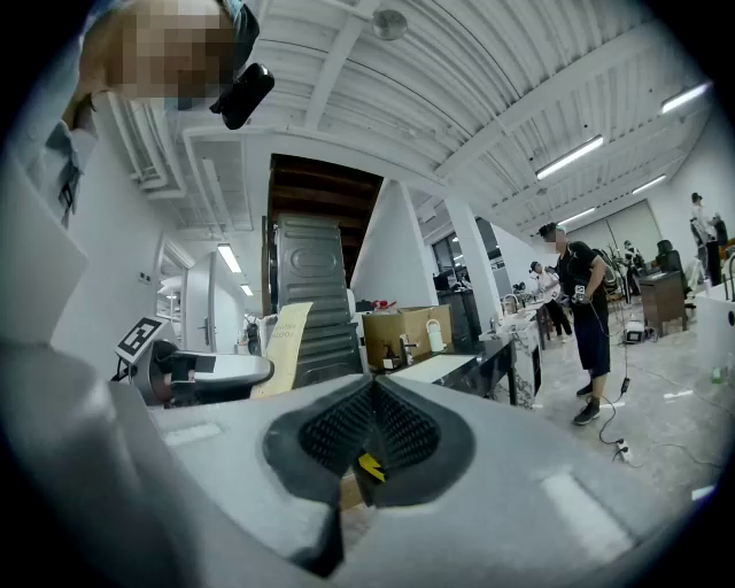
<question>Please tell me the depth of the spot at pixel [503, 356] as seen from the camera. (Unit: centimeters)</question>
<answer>79cm.</answer>
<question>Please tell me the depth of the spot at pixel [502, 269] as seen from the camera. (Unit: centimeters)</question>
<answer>579cm.</answer>
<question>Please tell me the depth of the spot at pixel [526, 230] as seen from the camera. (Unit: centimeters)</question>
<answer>407cm.</answer>
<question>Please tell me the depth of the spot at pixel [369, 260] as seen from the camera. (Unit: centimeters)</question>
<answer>270cm.</answer>
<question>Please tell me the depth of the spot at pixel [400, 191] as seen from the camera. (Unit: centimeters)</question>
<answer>195cm.</answer>
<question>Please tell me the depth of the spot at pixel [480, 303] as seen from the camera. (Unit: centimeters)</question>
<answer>204cm.</answer>
